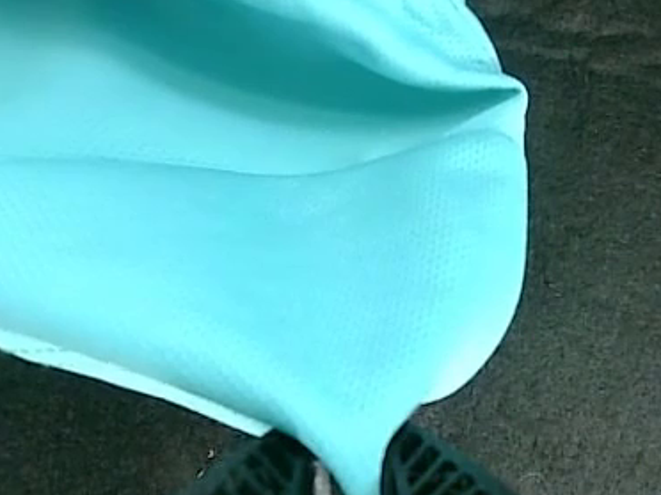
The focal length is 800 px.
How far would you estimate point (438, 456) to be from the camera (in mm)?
116

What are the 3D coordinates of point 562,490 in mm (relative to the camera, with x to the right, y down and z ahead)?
(68, 71, 225)

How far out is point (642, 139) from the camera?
20.7cm

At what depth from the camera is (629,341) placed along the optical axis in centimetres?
21.7

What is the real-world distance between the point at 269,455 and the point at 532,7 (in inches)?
5.39

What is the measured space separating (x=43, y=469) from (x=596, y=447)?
0.154 m

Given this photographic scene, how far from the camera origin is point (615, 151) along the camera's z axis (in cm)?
20.8

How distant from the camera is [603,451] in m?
0.223

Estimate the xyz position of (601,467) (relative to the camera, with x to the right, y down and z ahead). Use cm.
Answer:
(7.9, 6.4, 22.4)

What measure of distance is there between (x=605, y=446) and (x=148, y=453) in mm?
129

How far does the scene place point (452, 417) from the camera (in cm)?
22.0

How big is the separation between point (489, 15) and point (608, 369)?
0.333 feet

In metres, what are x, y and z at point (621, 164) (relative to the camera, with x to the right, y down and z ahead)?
(0.077, -0.022, 0.208)

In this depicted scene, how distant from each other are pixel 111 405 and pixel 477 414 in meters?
0.100

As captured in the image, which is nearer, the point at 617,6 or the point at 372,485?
the point at 372,485

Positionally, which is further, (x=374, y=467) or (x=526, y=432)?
(x=526, y=432)

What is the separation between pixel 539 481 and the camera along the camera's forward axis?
224 millimetres

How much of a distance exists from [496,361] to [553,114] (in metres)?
0.068

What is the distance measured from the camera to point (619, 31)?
0.202m

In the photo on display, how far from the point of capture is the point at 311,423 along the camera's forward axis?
126 millimetres
